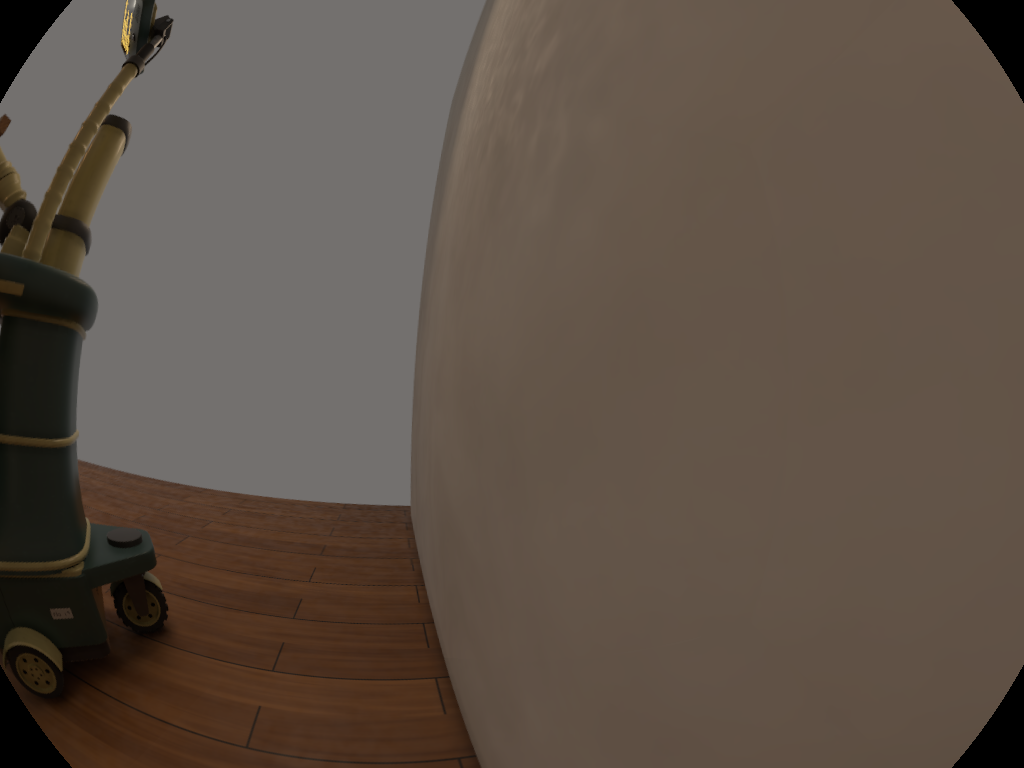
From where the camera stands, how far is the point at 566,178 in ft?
0.694

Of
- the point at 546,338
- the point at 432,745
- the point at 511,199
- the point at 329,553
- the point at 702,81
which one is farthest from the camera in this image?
the point at 329,553

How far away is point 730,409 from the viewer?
0.094 m

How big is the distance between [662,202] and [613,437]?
0.106 metres

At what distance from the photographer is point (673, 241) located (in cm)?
12.0

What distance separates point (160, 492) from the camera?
49.57 inches

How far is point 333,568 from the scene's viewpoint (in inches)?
40.99

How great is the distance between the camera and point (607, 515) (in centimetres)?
15.2

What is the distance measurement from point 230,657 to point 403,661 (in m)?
0.421

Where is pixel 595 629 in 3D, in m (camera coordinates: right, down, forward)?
(0.042, 0.125, 0.145)

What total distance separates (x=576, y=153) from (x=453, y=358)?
44.4 centimetres

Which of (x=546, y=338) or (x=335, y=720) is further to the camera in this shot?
(x=335, y=720)

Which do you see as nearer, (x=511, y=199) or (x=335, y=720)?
(x=511, y=199)

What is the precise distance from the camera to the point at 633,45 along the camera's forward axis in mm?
126

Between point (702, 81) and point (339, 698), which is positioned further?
point (339, 698)

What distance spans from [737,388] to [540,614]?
201 mm

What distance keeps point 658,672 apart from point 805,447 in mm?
106

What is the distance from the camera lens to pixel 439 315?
34.57 inches

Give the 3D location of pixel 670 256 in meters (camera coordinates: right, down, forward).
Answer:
(0.062, -0.050, 0.122)

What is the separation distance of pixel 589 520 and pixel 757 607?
0.101 m

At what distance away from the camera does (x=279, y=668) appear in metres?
0.466

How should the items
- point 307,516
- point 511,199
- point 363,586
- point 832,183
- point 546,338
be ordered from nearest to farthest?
point 832,183 → point 546,338 → point 511,199 → point 363,586 → point 307,516

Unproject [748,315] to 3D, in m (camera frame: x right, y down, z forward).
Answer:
(0.071, -0.021, 0.088)
